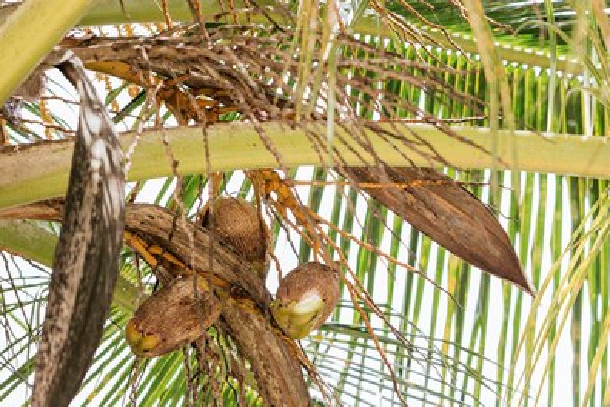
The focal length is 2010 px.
size check: the coconut cluster or the coconut at (x=173, y=316), which wins? Reply in plain English.
If the coconut cluster and the coconut at (x=173, y=316) were placed side by side, the bigger would be the coconut cluster.
Would the coconut at (x=173, y=316) make it through a 0.07m-wide passage? Write 1 for yes and 0 for no.
0
The coconut at (x=173, y=316) — depth? Roughly is fine. Reply in plain English.
The depth at the coconut at (x=173, y=316) is 3.9m.
What depth does the camera see the coconut cluster at? Roughly is fine. Reply in plain English.
The estimated depth of the coconut cluster from the camera is 3.9m.
